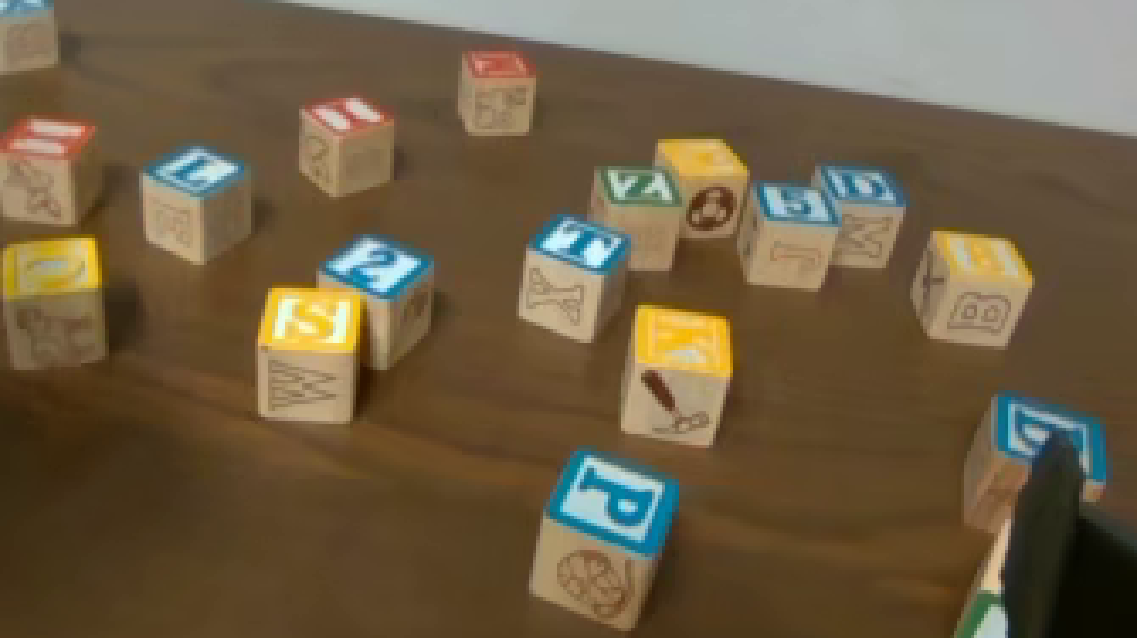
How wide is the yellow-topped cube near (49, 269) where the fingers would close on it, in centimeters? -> 2.9
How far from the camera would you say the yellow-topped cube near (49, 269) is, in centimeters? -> 35.4
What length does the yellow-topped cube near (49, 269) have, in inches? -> 1.6
